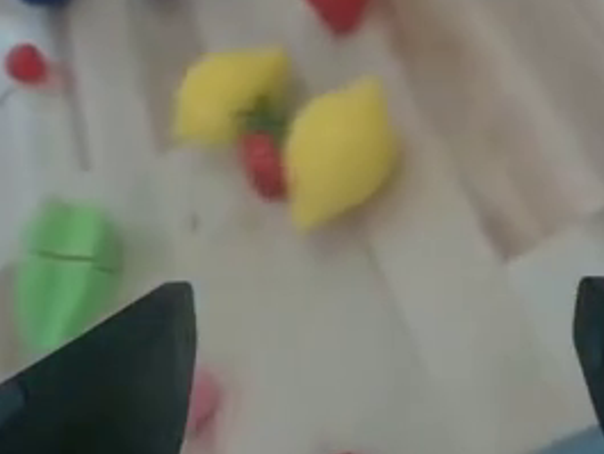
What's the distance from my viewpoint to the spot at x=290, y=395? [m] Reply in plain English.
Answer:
It's about 0.302 meters away.
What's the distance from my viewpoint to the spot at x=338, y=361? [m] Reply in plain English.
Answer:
It's about 0.296 meters away.
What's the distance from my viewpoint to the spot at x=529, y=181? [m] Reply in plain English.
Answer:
It's about 0.278 meters away.
